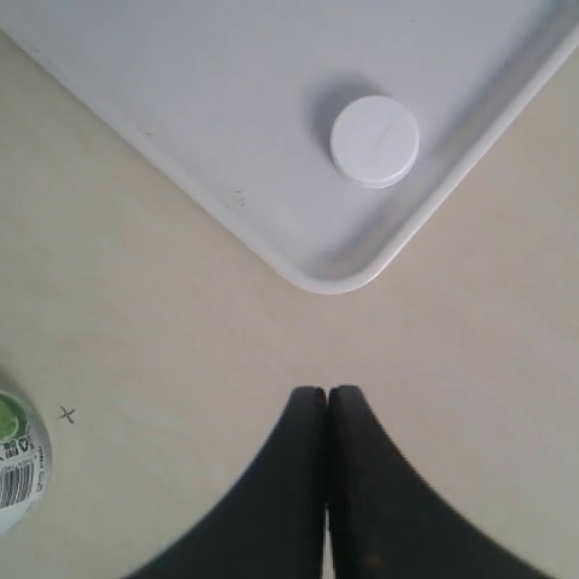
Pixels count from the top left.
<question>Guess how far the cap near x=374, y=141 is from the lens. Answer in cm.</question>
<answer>Around 26.9 cm.</answer>
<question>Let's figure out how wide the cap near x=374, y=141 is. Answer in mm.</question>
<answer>Around 41 mm.</answer>
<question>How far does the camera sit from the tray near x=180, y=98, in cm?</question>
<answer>Around 29.1 cm.</answer>
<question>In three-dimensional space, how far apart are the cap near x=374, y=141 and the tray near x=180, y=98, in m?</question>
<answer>Around 0.099 m.</answer>
